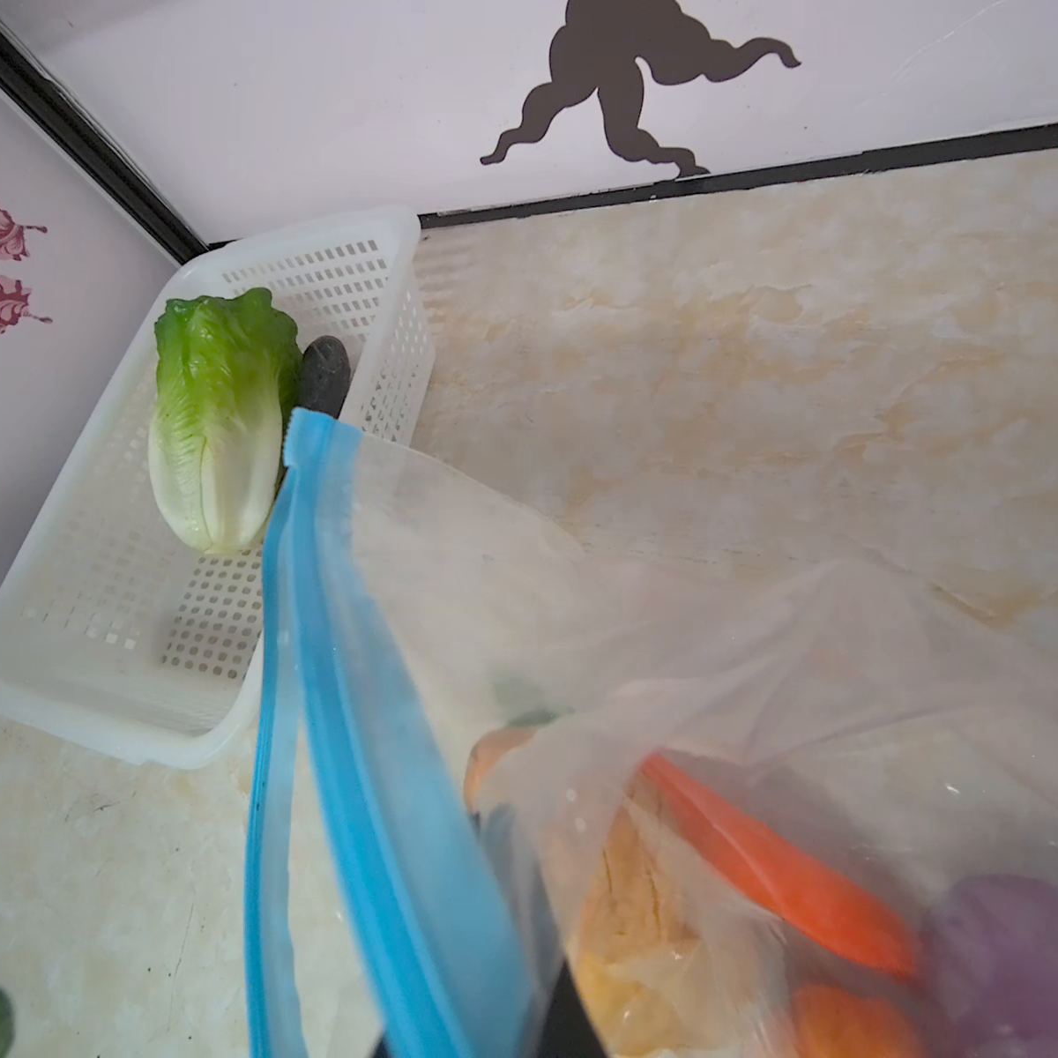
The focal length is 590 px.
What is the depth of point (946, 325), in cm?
32.4
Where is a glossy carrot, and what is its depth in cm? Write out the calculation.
Pixel: (823, 905)
Edge pixels: (757, 902), (794, 847)
Apparent size = sqrt((794 - 757)^2 + (902 - 847)^2) = 66 px
Actual size ≈ 2.4 cm
Depth = focal length * actual size / apparent size = 590 * 2.4 / 66 = 21.5 cm
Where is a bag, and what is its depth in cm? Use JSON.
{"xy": [823, 839], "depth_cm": 24.4}
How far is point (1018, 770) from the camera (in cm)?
23.5
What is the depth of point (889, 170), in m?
0.382
